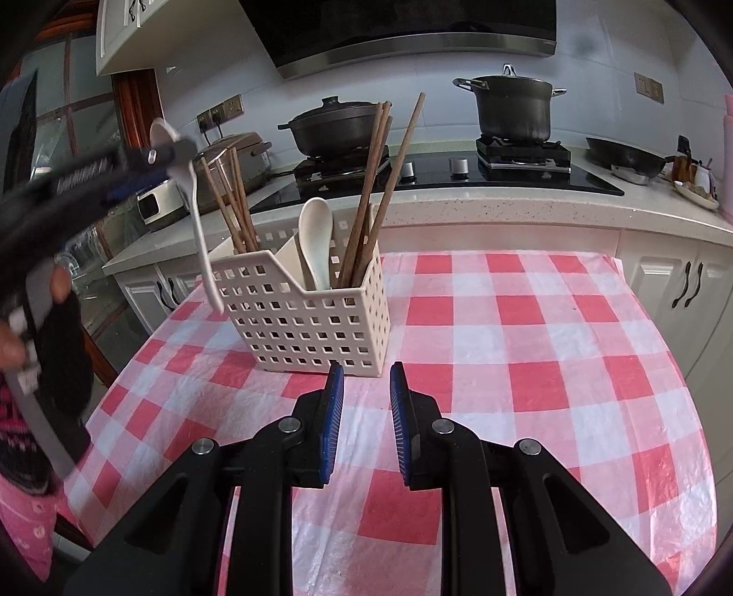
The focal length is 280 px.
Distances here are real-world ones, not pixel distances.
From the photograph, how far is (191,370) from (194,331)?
0.10m

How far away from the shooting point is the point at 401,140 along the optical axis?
0.87 meters

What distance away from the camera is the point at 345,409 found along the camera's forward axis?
246mm

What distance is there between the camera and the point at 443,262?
16.97 inches

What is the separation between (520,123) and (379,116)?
0.47 metres

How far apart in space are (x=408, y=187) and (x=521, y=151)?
29.9cm

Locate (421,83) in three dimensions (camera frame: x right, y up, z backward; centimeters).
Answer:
(18.1, 71.2, -73.4)

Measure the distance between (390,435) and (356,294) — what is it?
0.12m

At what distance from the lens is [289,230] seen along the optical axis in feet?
0.91

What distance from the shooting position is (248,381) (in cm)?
29.7

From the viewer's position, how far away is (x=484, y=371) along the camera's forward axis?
9.88 inches

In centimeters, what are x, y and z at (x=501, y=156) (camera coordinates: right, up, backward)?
(29.6, 31.4, -52.0)

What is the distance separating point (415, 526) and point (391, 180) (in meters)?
0.27

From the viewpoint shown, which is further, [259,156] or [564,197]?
[259,156]

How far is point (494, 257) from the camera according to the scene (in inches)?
16.41

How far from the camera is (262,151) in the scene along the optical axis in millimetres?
826

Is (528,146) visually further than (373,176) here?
Yes

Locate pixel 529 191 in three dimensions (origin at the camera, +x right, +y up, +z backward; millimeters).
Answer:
(271, 180, -394)

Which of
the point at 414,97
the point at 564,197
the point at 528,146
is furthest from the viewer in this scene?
the point at 414,97

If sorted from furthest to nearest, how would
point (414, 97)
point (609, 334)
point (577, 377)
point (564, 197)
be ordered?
point (414, 97), point (564, 197), point (609, 334), point (577, 377)

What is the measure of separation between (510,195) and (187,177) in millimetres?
420

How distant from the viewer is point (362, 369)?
10.53 inches

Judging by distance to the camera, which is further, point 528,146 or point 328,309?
point 528,146
